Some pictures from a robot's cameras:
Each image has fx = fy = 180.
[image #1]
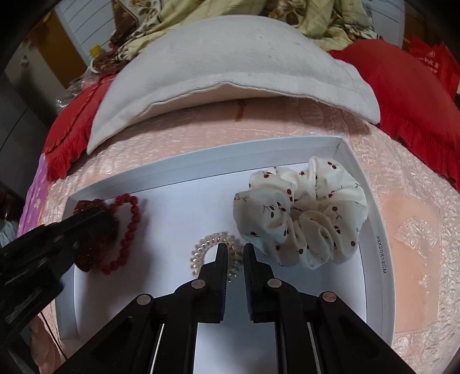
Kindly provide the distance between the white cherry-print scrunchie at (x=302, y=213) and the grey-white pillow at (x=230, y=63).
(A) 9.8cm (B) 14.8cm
(B) 14.8cm
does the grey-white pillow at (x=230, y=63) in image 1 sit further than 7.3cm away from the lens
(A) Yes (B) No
(A) Yes
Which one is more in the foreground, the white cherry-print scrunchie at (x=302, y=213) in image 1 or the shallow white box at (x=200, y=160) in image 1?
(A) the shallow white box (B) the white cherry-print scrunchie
(B) the white cherry-print scrunchie
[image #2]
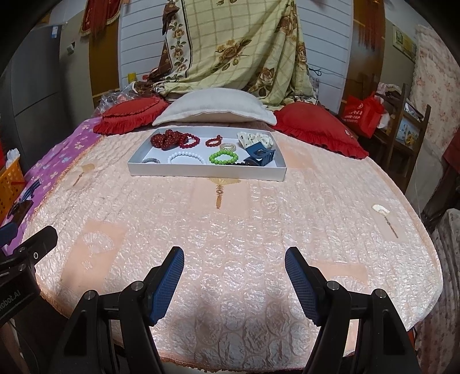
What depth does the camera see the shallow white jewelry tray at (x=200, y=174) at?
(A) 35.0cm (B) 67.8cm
(A) 35.0cm
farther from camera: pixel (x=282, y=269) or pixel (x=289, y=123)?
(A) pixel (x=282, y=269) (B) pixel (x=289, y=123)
(B) pixel (x=289, y=123)
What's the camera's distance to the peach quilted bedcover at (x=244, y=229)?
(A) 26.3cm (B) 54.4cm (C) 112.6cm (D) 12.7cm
(A) 26.3cm
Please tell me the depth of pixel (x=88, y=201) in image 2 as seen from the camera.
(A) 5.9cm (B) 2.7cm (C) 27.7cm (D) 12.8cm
(C) 27.7cm
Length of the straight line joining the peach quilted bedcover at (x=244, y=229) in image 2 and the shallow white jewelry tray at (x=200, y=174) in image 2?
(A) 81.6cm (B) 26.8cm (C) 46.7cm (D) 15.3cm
(D) 15.3cm
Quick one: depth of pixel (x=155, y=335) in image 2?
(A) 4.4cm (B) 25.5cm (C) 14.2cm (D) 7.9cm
(C) 14.2cm
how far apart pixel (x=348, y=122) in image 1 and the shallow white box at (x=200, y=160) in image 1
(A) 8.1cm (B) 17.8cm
(B) 17.8cm
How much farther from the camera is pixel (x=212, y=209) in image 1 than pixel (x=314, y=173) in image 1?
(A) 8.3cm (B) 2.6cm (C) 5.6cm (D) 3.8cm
(D) 3.8cm
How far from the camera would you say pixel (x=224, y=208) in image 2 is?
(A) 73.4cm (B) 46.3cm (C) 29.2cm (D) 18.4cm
(C) 29.2cm
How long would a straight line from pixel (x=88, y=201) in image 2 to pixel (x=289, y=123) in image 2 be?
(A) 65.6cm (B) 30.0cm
(A) 65.6cm
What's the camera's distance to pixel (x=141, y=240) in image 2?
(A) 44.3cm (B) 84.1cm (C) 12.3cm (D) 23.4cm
(D) 23.4cm
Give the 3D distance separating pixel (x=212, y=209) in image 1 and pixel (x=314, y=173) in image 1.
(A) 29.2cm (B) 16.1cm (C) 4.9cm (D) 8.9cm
(D) 8.9cm
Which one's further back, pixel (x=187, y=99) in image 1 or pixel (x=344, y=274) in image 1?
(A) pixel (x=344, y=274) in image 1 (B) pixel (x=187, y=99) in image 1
(B) pixel (x=187, y=99) in image 1
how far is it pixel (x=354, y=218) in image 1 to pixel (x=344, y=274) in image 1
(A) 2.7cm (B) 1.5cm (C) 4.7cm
(C) 4.7cm
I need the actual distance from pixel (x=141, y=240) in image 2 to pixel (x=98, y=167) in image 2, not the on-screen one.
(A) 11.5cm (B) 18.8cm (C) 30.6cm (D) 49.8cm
(C) 30.6cm
